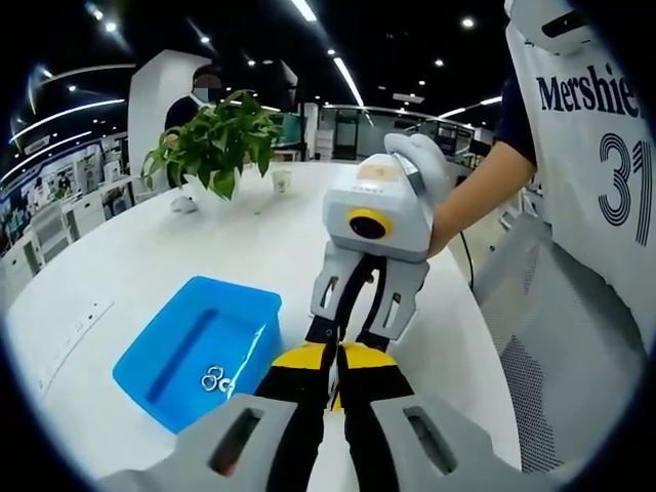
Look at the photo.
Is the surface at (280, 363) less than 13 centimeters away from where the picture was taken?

yes

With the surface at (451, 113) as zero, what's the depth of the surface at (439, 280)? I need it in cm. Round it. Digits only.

-401

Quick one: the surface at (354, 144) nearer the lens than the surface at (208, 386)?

no

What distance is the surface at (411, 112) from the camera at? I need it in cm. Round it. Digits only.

472

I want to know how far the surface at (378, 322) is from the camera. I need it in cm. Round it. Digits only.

14

